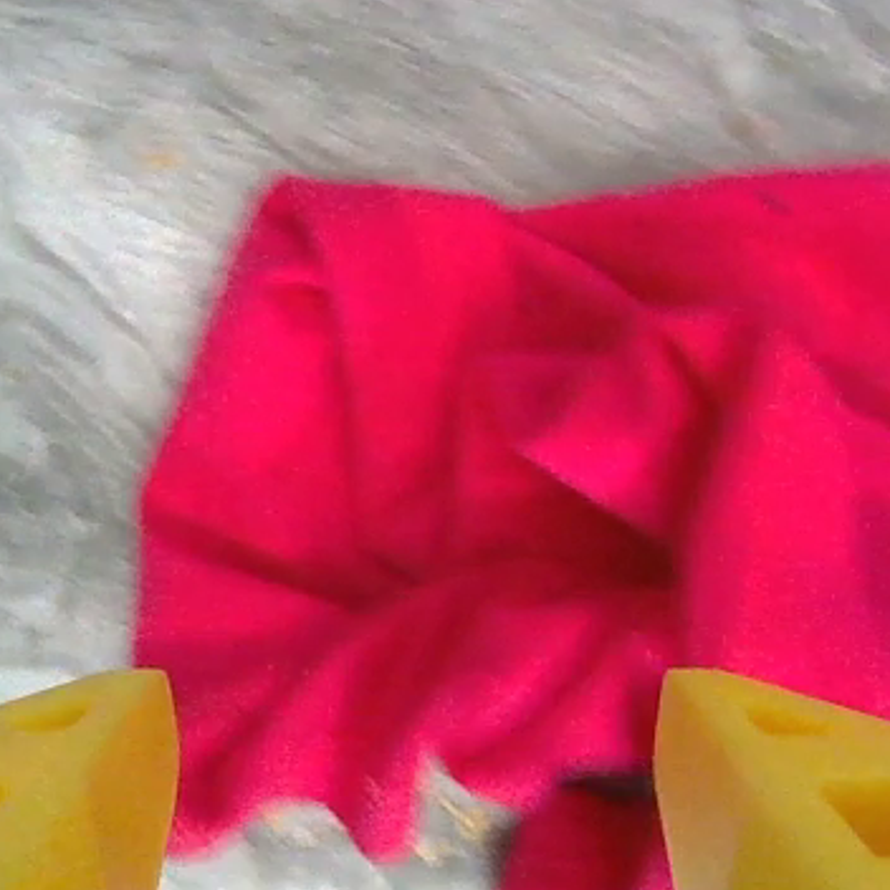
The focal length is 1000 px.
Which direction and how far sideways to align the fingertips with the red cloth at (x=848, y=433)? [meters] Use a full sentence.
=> To line the gripper up with the red cloth at (x=848, y=433), it needs to move 0.085 m right.
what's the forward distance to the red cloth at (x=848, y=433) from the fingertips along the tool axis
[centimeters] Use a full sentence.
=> For the fingertips to be even with the red cloth at (x=848, y=433), the arm must advance 10.0 cm.
